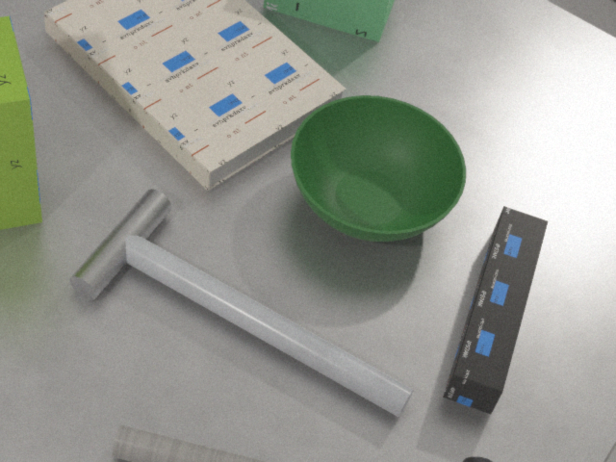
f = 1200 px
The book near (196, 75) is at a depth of 43.8 inches.
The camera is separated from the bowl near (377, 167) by 43.4 inches.
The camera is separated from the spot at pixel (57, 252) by 39.8 inches.
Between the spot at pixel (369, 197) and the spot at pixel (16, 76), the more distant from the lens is the spot at pixel (369, 197).
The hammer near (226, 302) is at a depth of 38.3 inches.
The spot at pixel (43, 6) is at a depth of 46.4 inches.
